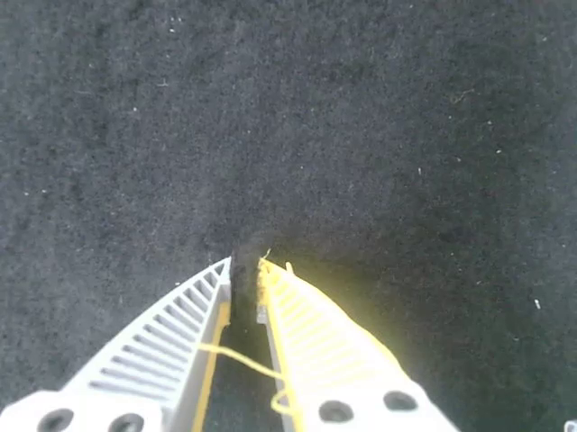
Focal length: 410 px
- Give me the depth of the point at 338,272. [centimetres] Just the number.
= 13.1
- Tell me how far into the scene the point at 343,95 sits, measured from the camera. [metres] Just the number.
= 0.138
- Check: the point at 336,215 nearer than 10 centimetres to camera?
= No
